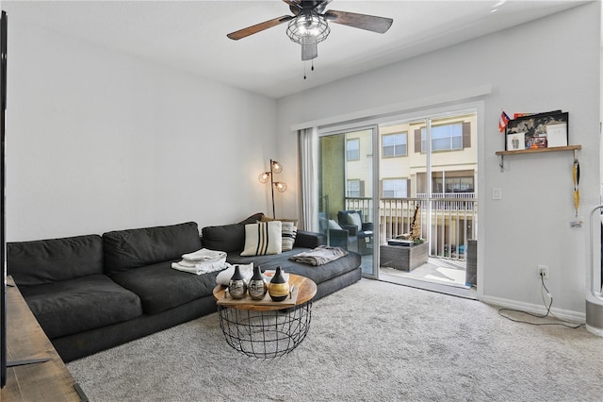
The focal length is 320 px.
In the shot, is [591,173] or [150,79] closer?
[591,173]

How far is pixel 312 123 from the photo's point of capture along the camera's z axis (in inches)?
177

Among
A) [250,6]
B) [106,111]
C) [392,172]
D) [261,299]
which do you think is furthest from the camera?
[392,172]

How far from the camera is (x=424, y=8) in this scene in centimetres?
264

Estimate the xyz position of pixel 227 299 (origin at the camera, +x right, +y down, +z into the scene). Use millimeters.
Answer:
(-471, 627, 2014)

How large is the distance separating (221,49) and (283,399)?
3.19 m

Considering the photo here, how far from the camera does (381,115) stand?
12.8ft

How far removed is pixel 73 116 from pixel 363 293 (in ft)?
11.2

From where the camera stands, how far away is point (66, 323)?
2010 millimetres

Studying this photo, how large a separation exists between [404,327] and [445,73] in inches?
103

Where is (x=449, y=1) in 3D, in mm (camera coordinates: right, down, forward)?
(1203, -1616, 2564)

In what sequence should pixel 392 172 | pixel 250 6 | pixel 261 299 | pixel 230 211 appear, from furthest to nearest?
1. pixel 392 172
2. pixel 230 211
3. pixel 250 6
4. pixel 261 299

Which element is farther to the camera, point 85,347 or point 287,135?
point 287,135

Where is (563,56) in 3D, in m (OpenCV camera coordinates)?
(2.24, -1.23, 2.70)

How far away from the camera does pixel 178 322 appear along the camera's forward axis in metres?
2.62

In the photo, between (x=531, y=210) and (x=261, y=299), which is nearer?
(x=261, y=299)

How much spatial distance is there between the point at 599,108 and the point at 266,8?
2839 millimetres

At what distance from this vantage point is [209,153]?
13.6 feet

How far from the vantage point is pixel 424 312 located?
290 centimetres

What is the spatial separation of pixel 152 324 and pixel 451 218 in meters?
4.70

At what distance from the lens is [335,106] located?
4344 mm

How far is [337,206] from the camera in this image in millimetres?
4445

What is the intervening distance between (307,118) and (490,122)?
7.93 feet
